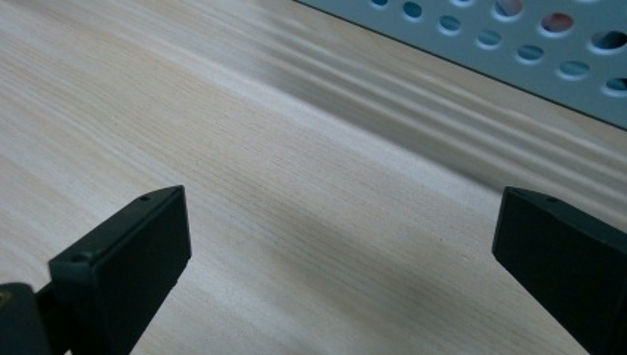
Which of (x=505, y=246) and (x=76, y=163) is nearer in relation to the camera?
(x=505, y=246)

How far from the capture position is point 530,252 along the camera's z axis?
80mm

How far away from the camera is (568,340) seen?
0.367 feet

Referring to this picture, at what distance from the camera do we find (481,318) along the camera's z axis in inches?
4.57

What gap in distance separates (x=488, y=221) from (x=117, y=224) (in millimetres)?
123

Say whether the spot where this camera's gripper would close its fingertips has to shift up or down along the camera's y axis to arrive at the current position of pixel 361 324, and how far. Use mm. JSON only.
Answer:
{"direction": "down", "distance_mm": 49}

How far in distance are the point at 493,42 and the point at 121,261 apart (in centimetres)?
13.6

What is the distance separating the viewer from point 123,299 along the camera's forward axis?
6.3 cm

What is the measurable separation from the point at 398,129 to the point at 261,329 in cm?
9.9

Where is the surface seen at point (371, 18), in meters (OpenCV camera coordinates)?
(0.026, -0.070, 0.140)

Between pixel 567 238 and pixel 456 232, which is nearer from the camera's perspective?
pixel 567 238

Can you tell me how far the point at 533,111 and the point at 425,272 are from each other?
8.1 centimetres

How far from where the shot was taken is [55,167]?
0.505 feet

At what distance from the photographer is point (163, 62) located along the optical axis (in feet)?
0.529

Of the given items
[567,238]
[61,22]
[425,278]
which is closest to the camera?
[567,238]

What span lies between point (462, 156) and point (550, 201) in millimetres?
55

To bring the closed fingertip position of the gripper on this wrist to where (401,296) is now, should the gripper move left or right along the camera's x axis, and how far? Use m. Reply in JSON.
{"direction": "right", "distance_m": 0.025}

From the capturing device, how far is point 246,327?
0.125 meters

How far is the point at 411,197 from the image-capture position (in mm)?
130

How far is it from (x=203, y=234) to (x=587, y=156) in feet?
0.520

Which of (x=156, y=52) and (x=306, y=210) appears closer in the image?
(x=306, y=210)

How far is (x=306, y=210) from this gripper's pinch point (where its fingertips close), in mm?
25

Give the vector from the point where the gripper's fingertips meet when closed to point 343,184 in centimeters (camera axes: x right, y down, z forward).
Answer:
(0.4, -0.4, 2.2)

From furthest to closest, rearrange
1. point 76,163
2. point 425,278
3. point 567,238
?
point 76,163, point 425,278, point 567,238

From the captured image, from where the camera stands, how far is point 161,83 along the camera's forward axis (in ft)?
0.520

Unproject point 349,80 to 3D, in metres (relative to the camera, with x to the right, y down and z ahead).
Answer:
(0.017, -0.044, 0.146)

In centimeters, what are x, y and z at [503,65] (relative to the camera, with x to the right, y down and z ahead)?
(7.5, -4.4, 12.6)
